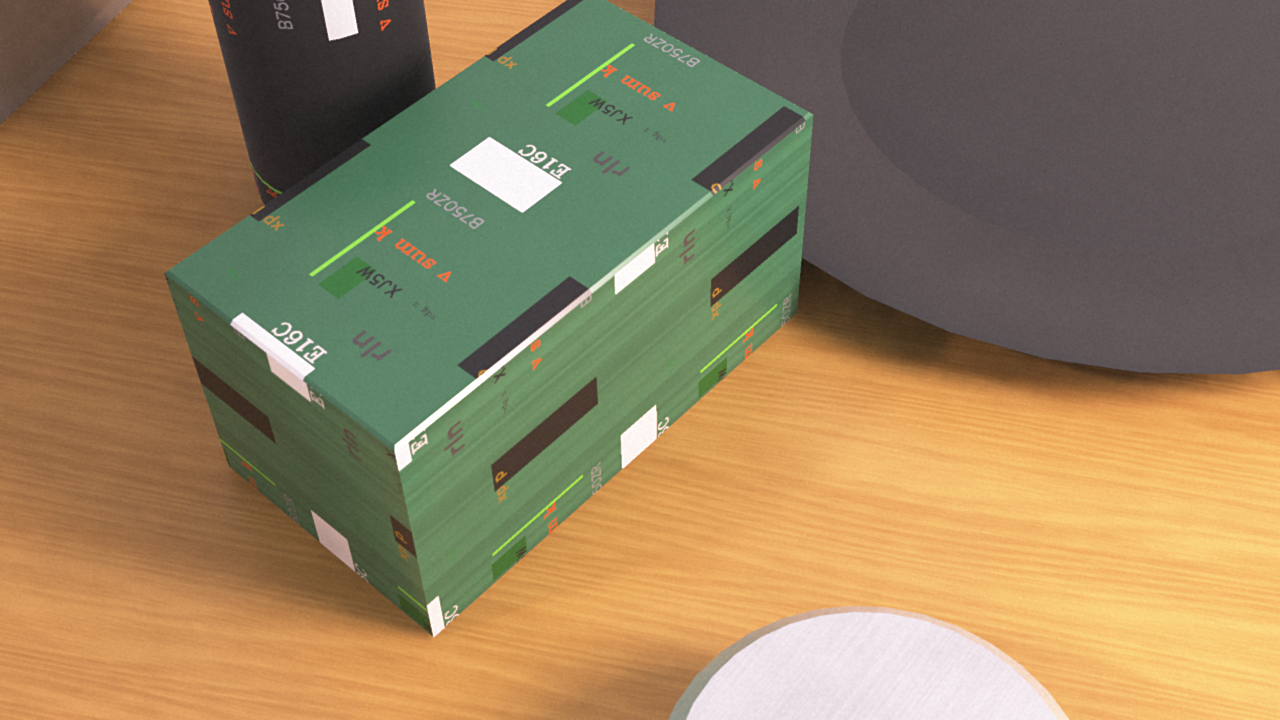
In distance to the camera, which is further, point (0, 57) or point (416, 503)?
point (0, 57)

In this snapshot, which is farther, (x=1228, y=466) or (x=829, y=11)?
(x=829, y=11)

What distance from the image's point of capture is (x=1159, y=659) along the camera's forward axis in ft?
1.21

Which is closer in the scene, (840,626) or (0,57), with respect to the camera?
(840,626)

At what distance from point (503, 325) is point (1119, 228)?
0.19 meters

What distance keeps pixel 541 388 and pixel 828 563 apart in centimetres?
8.3

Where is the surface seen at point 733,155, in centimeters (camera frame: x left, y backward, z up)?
(-2.1, -37.4, 4.6)

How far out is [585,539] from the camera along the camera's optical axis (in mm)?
392

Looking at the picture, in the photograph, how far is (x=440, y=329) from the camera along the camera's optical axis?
0.34m

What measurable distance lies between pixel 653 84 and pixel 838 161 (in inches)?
3.48

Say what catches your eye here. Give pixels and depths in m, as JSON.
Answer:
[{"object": "box", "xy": [499, 298], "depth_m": 0.347}]

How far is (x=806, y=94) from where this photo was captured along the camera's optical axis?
48.2cm

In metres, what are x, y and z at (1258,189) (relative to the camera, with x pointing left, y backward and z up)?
(-0.170, -0.459, 0.047)

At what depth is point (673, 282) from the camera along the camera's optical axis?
14.73 inches

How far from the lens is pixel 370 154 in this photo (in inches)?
14.82

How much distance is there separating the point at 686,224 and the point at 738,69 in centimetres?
12.9

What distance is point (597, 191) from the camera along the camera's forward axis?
1.206 feet

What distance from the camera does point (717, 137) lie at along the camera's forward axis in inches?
14.90
